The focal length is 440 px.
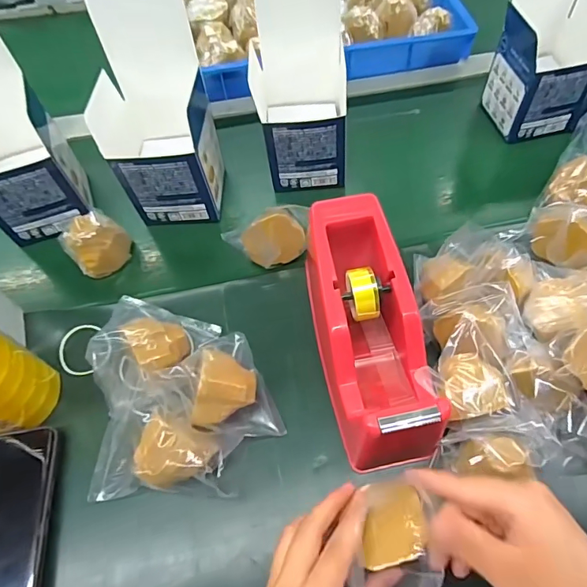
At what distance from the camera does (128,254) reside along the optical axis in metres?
0.462

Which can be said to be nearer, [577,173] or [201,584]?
[201,584]

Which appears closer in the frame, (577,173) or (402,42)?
(577,173)

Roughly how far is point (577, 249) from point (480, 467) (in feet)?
0.744

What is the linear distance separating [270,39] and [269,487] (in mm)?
400

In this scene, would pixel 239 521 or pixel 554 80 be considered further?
pixel 554 80

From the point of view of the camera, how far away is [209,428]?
334mm

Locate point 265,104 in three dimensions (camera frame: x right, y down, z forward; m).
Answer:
(-0.028, -0.203, 0.488)

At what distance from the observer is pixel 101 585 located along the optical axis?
0.311 meters

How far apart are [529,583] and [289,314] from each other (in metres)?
0.276

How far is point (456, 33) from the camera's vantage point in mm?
539

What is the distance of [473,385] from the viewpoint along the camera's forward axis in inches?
12.35

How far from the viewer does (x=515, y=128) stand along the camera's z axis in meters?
0.493

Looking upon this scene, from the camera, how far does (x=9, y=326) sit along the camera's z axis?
15.35 inches

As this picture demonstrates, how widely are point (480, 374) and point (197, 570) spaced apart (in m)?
0.248

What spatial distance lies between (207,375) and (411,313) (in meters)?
0.161

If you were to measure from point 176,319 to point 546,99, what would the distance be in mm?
447

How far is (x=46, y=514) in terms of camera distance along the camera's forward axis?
330 mm

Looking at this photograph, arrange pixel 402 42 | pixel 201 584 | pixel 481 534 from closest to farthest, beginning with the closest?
pixel 481 534
pixel 201 584
pixel 402 42

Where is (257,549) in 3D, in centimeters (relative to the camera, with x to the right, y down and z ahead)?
(-2.5, 18.6, 31.6)

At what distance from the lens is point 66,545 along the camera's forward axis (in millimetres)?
336

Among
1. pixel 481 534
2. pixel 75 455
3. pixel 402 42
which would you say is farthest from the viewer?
pixel 402 42

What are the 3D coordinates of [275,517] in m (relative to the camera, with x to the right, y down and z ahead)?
(-0.012, 0.169, 0.329)
